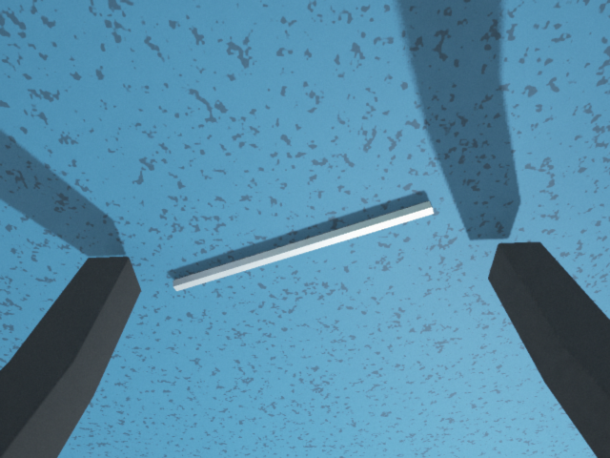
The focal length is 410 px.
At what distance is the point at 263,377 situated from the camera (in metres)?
0.135

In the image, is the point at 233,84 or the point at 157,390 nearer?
the point at 233,84

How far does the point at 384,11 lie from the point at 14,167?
3.25 inches

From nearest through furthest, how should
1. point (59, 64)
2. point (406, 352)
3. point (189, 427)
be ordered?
point (59, 64) < point (406, 352) < point (189, 427)

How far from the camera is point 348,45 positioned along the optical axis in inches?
2.97

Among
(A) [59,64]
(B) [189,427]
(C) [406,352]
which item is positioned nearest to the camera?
(A) [59,64]

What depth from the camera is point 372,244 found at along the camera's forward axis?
0.338 feet

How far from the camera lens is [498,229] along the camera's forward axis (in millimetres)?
101

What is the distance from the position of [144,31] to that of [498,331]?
0.393 feet

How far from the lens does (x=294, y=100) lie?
0.267ft

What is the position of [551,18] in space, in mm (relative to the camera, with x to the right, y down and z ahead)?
(44, -37, 73)

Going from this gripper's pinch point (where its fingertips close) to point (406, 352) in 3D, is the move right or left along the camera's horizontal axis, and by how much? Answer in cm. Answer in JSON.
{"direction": "right", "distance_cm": 3.0}

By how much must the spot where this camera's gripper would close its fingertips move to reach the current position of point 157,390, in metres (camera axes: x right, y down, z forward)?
(-0.052, 0.045, 0.041)

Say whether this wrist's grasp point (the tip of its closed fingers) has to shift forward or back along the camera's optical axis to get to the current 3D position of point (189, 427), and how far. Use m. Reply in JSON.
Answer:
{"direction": "forward", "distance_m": 0.055}

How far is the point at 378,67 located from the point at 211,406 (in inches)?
4.90

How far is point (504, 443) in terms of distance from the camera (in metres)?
0.164

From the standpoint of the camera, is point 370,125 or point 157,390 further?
point 157,390

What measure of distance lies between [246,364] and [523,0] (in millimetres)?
117

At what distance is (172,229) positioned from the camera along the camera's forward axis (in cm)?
9.9

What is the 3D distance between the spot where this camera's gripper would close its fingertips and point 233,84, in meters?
0.045

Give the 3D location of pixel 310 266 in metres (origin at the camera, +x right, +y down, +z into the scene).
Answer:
(0.001, 0.010, 0.107)

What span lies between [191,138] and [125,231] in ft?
0.101

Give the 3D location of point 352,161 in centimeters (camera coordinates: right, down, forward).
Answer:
(1.0, -1.5, 8.9)

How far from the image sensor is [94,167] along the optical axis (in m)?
0.089

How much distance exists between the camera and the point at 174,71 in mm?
78

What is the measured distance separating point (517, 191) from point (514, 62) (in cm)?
3.0
